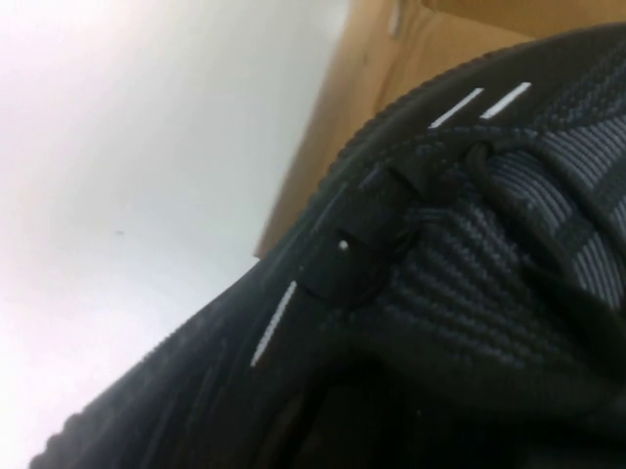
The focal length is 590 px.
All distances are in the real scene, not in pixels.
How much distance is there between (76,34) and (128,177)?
128mm

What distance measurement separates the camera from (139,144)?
44.4 centimetres

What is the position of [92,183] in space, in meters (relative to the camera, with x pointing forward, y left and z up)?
(0.446, 0.160, 0.044)

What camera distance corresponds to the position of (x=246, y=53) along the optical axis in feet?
1.440

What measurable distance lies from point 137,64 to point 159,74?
21 mm

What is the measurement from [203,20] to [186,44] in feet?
0.075

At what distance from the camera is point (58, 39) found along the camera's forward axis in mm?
471

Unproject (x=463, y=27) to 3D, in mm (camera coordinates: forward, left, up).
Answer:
(405, -108, 146)

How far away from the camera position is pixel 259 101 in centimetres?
43.1

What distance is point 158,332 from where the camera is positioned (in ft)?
1.370

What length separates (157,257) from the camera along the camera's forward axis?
16.81 inches

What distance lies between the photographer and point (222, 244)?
419mm

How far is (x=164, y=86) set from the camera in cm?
44.7

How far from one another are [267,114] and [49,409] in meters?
0.263

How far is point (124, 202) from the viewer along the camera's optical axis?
439 mm

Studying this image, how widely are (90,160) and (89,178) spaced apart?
0.014 metres

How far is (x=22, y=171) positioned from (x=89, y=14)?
0.135m

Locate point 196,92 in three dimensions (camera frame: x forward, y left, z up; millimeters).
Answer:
(442, 81, 112)
